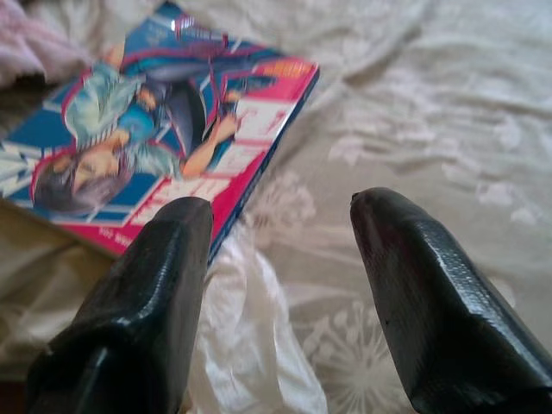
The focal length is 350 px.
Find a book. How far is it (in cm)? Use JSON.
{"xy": [164, 137], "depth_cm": 22.9}
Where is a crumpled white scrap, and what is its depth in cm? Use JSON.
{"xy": [251, 363], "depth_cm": 18.0}
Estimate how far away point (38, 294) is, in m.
0.191
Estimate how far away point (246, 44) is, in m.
0.291
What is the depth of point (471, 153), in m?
0.260
